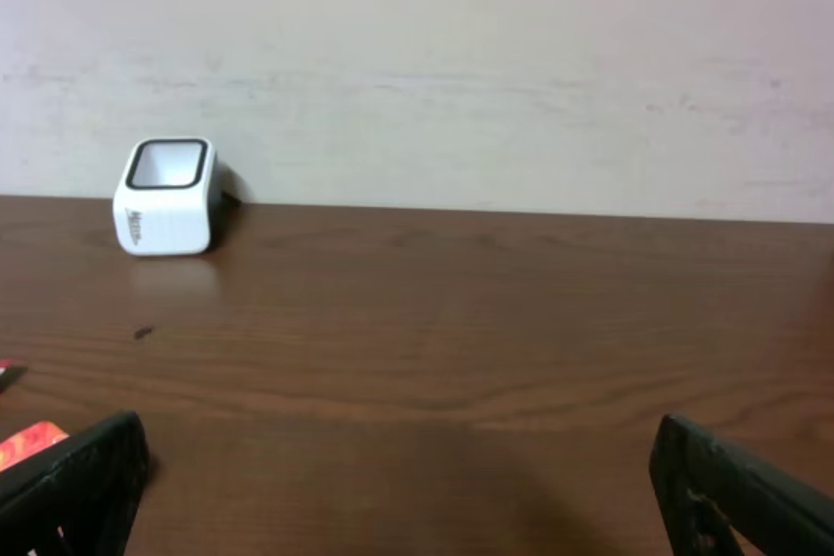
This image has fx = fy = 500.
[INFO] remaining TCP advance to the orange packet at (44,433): 13.5 centimetres
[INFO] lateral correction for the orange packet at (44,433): left
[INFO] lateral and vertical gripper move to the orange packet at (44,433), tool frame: 19.0 centimetres left and 11.7 centimetres down
